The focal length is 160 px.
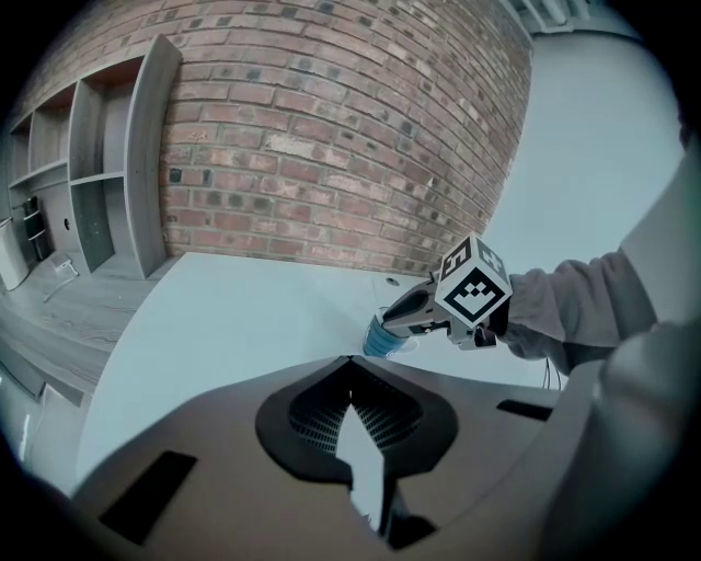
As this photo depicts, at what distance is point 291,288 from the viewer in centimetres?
42.6

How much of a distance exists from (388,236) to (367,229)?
3.64 inches

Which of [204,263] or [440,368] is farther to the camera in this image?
[204,263]

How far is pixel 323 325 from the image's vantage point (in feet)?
1.16

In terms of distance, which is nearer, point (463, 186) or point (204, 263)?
point (204, 263)

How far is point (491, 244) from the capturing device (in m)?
0.74

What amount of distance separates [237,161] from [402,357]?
2.068 ft

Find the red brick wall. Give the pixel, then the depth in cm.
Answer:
[329,132], 34.9 cm

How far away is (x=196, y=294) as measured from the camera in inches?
11.57

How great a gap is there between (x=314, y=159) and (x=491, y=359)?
32.11 inches

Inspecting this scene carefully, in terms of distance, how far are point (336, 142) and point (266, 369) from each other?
21.40 inches

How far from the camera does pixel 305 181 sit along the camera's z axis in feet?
1.34

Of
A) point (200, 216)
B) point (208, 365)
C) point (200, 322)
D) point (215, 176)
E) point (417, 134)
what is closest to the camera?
point (208, 365)

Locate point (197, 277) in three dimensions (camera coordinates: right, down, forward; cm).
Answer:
(-38.3, -0.2, 33.2)

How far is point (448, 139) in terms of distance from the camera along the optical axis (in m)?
0.43

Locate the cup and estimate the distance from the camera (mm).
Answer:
(382, 340), 276 mm

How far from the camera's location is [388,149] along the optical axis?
0.42m

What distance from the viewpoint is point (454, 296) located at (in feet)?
0.53

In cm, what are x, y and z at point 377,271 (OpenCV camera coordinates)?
(11.7, -3.1, 67.7)
